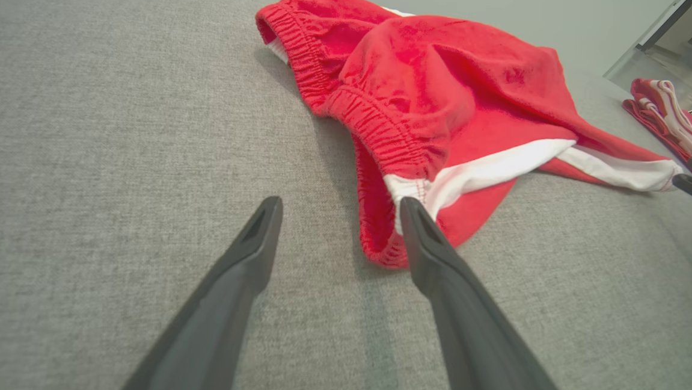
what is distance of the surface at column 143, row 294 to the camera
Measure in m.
0.098
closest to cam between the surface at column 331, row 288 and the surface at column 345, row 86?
surface at column 331, row 288
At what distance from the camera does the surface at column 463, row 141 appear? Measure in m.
0.176
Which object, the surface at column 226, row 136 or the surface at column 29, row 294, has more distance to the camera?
surface at column 226, row 136
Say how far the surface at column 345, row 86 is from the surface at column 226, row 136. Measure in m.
0.066
